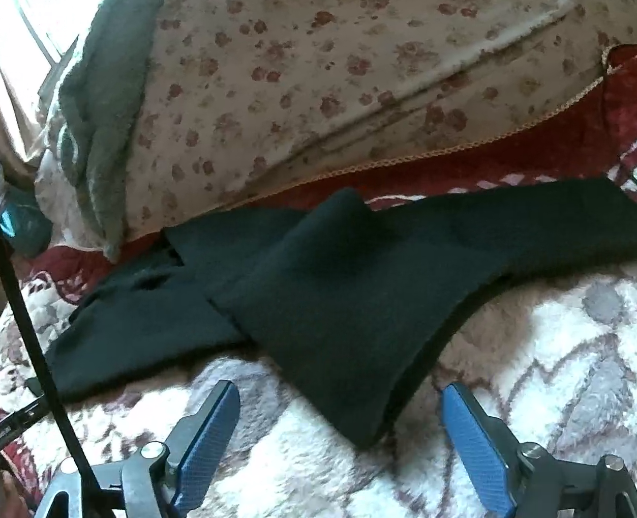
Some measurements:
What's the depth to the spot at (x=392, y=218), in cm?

21.6 cm.

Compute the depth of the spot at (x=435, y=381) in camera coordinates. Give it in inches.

5.0 in.

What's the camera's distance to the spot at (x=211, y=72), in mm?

398 mm.

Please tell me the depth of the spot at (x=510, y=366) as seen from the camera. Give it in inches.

4.6 in.

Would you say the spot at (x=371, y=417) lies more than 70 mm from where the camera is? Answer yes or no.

Yes.

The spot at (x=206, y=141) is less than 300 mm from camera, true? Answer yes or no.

No.

